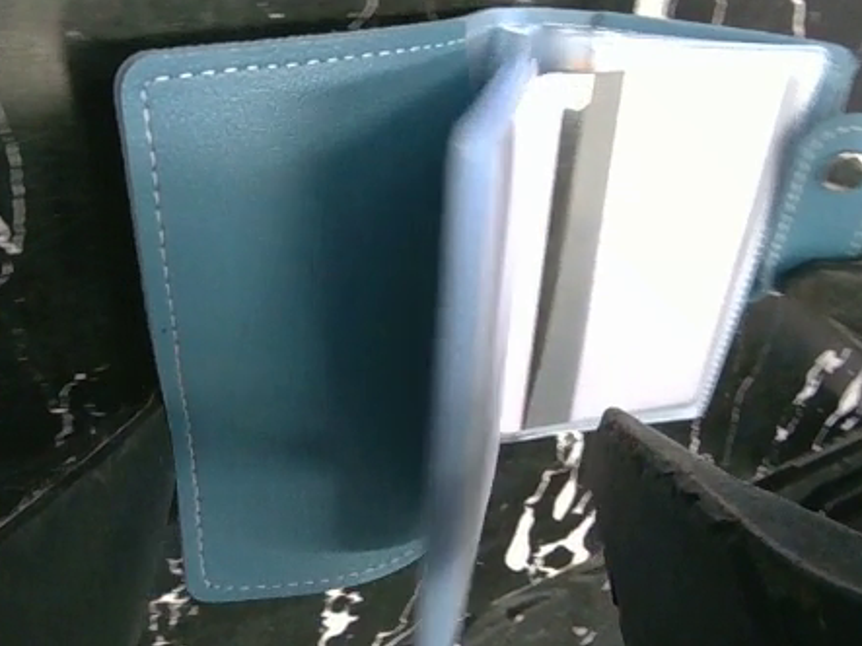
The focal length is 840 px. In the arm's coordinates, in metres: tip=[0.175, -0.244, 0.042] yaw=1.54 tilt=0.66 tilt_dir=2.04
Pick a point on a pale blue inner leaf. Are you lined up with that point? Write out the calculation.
Pale blue inner leaf: pixel (467, 366)
Where the gripper would land if it went straight down: (378, 415)
Offset right in the picture ≈ 0.007 m
Offset up in the picture ≈ 0.017 m
Picture right, in the arm's axes = (cos(yaw), sin(yaw)) = (cos(1.54), sin(1.54)) = (0.031, 1.000)
Picture up, in the arm's axes = (-sin(yaw), cos(yaw)) = (-1.000, 0.031)
Move = offset right × picture right + offset up × picture up = 0.007 × (0.031, 1.000) + 0.017 × (-1.000, 0.031) = (-0.017, 0.008) m
Goal = tip + move = (0.175, -0.244) + (-0.017, 0.008) = (0.158, -0.236) m
Length of the move = √((-0.017)² + 0.008²) = 0.019 m
Lined up (within 0.02 m)? 0.019 < 0.02, so yes
